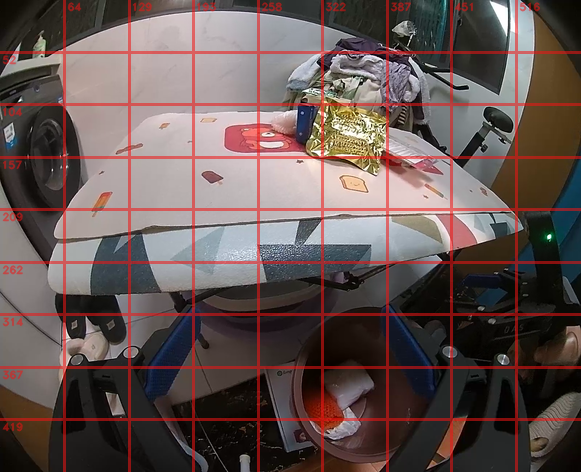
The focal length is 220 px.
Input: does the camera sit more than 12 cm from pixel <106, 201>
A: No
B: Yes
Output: B: Yes
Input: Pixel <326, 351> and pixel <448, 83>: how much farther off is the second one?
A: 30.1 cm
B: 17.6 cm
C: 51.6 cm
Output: C: 51.6 cm
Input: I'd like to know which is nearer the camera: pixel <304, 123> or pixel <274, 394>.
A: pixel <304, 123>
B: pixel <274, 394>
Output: A: pixel <304, 123>
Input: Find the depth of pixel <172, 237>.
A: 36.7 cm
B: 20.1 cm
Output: B: 20.1 cm
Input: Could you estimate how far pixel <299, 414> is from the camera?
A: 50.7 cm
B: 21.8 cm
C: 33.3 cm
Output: B: 21.8 cm
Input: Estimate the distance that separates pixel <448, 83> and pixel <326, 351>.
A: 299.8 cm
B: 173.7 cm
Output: B: 173.7 cm
